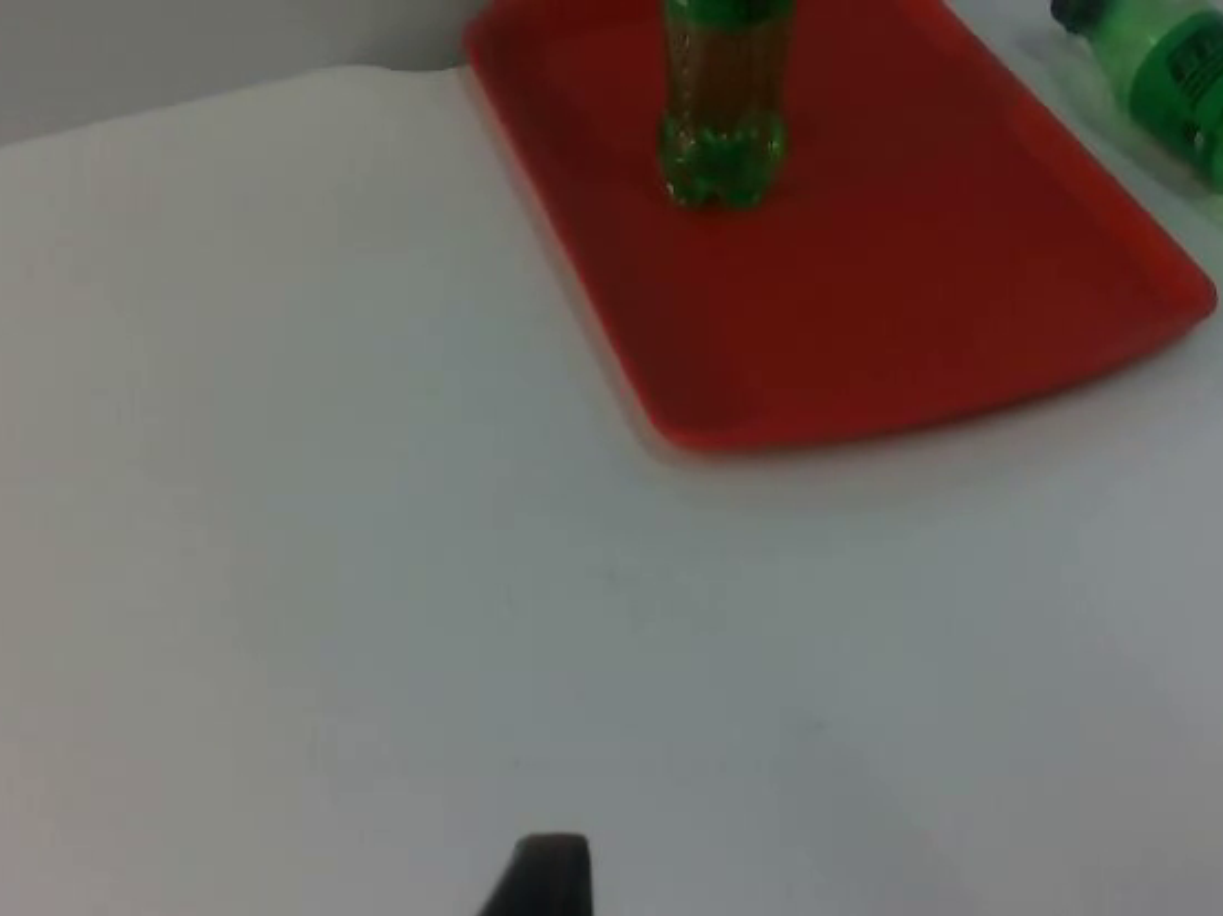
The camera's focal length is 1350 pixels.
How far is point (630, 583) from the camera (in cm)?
50.1
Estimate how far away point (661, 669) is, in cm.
47.7
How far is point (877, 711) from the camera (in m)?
0.465
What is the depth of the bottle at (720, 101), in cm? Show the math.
True size ~ 5.0 cm
Opposite edges: (670, 100), (781, 104)
Size in pixels = sqrt((781 - 670)**2 + (104 - 100)**2) = 111 px
Distance from the camera = focal length * true size / size in pixels = 1350 * 5.0 / 111 = 60.8 cm
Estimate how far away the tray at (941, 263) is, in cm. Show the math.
True size ~ 27.3 cm
Opposite edges: (555, 225), (1157, 225)
Size in pixels = 1157 - 555 = 602 px
Distance from the camera = focal length * true size / size in pixels = 1350 * 27.3 / 602 = 61.2 cm
